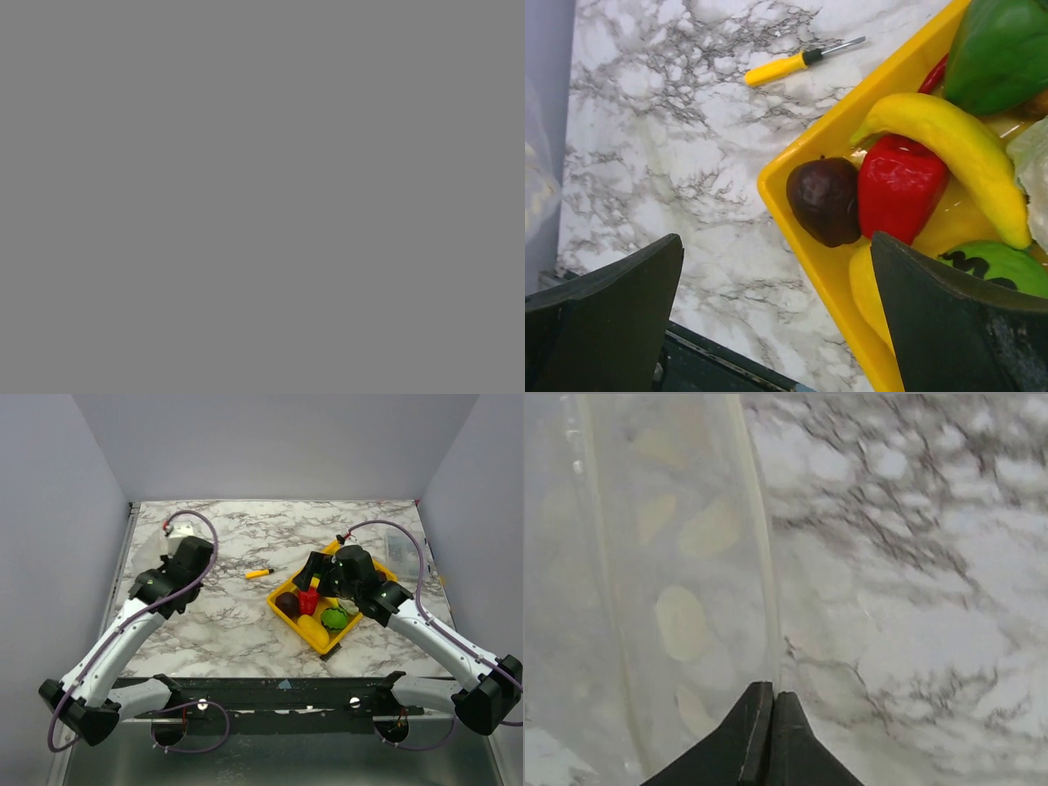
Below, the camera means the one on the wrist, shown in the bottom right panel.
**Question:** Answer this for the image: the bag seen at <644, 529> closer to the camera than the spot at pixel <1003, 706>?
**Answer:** No.

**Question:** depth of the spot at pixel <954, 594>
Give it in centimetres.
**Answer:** I'd say 38.0 cm.

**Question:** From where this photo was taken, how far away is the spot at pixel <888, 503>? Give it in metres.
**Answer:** It's about 0.397 m away.

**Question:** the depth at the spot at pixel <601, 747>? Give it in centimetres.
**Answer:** Maybe 40.4 cm.

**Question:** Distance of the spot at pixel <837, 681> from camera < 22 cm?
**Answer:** No.

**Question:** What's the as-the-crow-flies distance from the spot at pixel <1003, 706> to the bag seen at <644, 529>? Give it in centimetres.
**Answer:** ~29.0 cm

